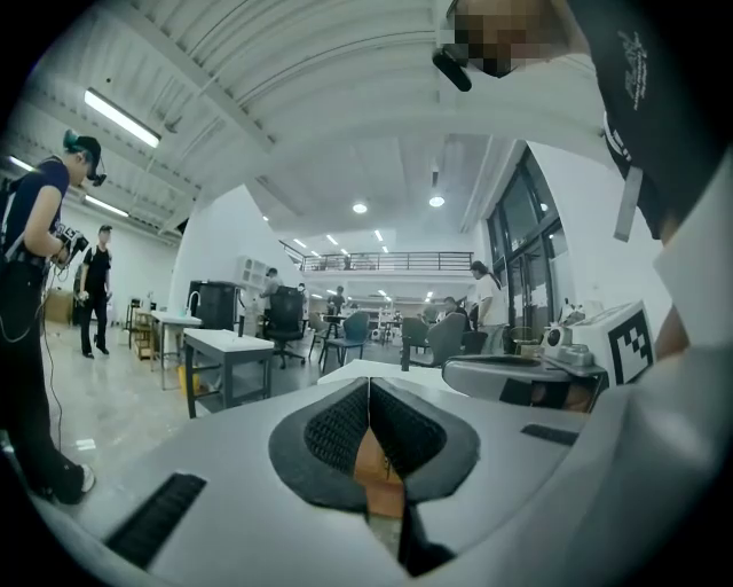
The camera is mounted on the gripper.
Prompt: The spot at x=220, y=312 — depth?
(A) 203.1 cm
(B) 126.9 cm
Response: A

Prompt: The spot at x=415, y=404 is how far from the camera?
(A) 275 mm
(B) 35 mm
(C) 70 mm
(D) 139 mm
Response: C

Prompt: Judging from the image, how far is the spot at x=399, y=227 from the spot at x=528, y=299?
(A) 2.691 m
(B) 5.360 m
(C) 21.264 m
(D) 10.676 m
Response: B

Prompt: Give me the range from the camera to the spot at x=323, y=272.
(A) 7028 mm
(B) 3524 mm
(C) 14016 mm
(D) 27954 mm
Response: A

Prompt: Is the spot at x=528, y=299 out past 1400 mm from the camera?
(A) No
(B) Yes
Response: B

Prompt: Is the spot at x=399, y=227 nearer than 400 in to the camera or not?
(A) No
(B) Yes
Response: B

